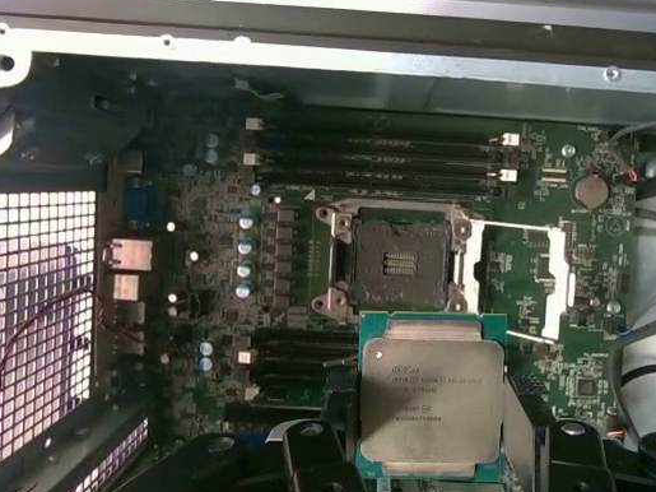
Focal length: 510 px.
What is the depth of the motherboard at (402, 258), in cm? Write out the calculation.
True span ~ 28.4 cm
Edges: (166, 268), (628, 250)
Span in the image = sqrt((628 - 166)**2 + (268 - 250)**2) = 462 px
Distance from the camera = focal length * true span / span in the image = 510 * 28.4 / 462 = 31.4 cm
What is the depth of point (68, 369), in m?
0.25
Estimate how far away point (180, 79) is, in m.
0.24
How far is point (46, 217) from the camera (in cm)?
22.8
